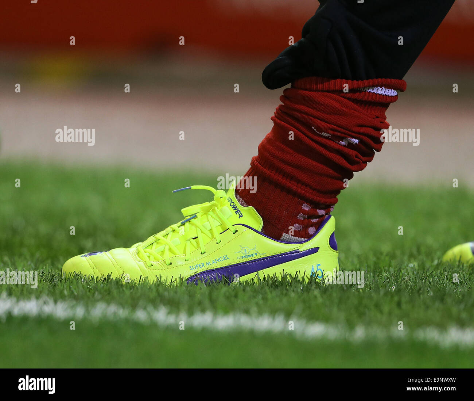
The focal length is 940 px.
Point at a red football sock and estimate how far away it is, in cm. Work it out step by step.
Position in the image: (316, 151)
Endpoints: (263, 232), (369, 79)
Size in the image = √((369 − 263)² + (232 − 79)²) = 186 px
Real size ≈ 18.9 cm
Distance = focal length × real size ÷ size in the image = 940 × 18.9 ÷ 186 = 95.5 cm
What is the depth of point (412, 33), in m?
0.929
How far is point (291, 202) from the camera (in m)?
0.979
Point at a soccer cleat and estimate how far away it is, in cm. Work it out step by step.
Position in the image: (214, 249)
Endpoints: (62, 266), (335, 242)
Size in the image = √((335 − 62)² + (266 − 242)²) = 274 px
Real size ≈ 28.8 cm
Distance = focal length × real size ÷ size in the image = 940 × 28.8 ÷ 274 = 98.8 cm
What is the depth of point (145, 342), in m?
0.803
